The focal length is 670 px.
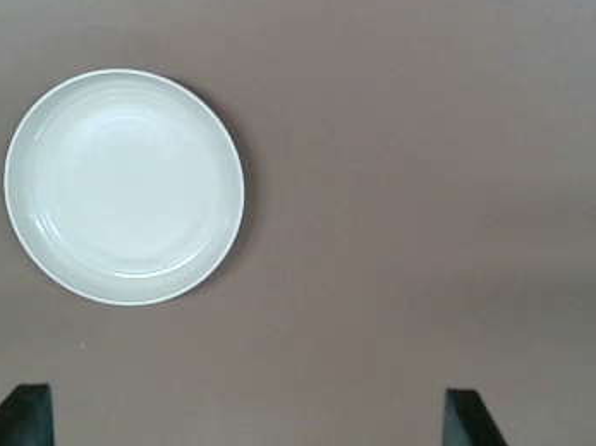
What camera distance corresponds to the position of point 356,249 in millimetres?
579

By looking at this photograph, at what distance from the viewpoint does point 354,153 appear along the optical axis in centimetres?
55.7

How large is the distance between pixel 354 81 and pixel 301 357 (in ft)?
0.816

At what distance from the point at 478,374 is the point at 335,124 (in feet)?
0.849

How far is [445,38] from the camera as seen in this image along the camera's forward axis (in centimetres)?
53.1

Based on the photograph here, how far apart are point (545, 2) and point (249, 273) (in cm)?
33.5

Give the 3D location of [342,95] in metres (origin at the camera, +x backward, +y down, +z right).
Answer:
(-0.545, -0.106, 0.037)

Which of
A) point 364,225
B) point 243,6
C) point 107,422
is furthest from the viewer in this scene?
point 107,422

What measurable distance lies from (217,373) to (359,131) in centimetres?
25.2

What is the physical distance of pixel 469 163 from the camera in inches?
21.96

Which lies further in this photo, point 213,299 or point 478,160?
point 213,299

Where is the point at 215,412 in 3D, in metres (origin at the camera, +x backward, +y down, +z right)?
(-0.622, 0.171, -0.075)

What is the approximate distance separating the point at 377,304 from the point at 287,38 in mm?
242

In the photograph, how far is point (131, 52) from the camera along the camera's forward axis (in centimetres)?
53.9

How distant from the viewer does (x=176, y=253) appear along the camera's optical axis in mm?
575

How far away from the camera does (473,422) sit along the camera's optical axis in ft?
0.436

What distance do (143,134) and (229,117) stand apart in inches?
2.87

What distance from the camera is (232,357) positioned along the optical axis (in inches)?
23.91

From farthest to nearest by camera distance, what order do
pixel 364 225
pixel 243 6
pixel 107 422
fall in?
pixel 107 422, pixel 364 225, pixel 243 6

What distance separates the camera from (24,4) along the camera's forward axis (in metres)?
0.531

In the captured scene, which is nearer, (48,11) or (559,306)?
(48,11)

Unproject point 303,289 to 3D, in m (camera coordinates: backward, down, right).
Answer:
(-0.589, 0.057, 0.005)
